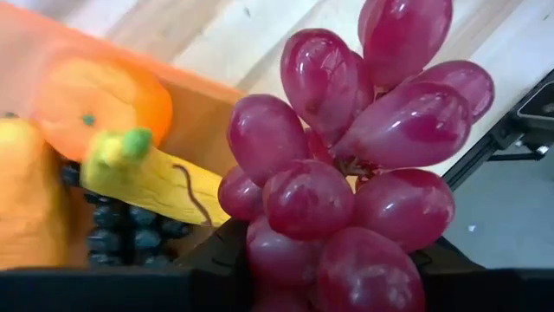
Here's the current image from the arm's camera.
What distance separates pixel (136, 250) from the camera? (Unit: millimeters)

It's 186 mm away.

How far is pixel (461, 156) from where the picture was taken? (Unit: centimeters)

The depth is 25.6 cm.

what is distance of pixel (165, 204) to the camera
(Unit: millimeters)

Roughly 167 mm.

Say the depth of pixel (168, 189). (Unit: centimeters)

The depth is 16.6 cm.

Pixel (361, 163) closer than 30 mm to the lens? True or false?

False.

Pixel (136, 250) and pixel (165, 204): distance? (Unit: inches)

Approximately 1.9 in.

